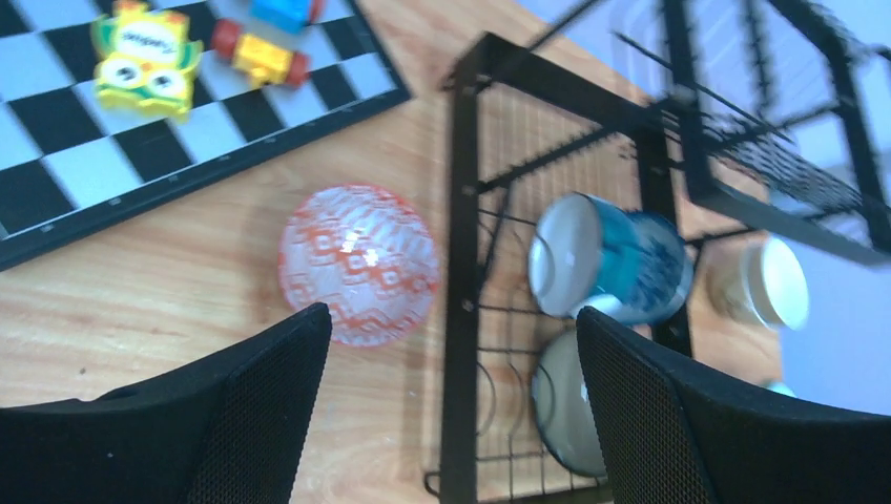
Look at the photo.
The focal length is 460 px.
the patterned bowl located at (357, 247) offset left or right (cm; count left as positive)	7.1
